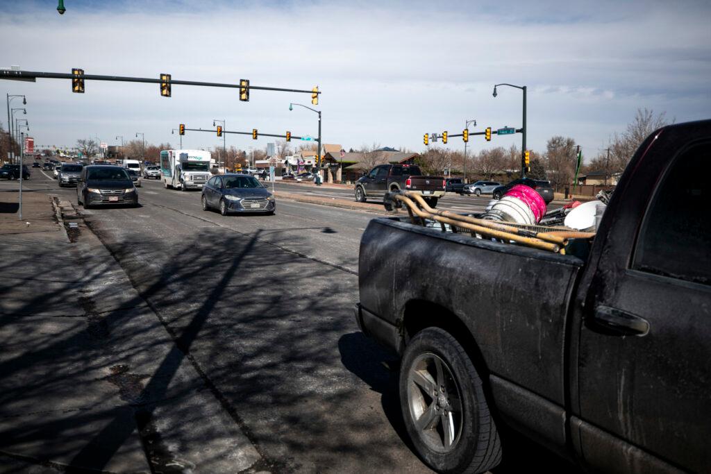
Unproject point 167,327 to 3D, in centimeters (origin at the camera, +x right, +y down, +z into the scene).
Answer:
(-213, 103, 632)

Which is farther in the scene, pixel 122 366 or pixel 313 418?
pixel 122 366

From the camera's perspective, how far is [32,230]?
13.8 metres

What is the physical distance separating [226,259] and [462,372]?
8.39m

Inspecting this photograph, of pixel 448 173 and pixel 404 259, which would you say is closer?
pixel 404 259

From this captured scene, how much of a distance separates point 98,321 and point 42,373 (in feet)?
5.71

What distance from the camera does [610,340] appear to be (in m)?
2.17

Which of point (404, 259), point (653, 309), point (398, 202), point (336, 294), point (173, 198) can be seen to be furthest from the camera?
point (173, 198)

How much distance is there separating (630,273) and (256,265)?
8.41m

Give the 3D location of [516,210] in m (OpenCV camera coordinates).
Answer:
(1.24, -0.20, 4.29)

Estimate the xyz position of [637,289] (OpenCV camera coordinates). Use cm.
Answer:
(109, 20, 216)

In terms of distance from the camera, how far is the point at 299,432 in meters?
3.84

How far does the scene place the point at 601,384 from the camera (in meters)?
2.20

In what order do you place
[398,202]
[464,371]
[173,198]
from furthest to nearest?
[173,198]
[398,202]
[464,371]

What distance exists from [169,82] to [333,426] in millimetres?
27176

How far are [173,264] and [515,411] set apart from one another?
28.4ft

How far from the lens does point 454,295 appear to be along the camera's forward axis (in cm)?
305

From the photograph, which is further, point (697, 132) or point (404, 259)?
point (404, 259)

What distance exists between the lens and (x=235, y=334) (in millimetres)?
6051

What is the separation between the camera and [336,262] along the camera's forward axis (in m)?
10.4

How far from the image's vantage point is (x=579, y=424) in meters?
2.31

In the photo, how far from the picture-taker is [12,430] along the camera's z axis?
375cm

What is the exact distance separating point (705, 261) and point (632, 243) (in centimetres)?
29
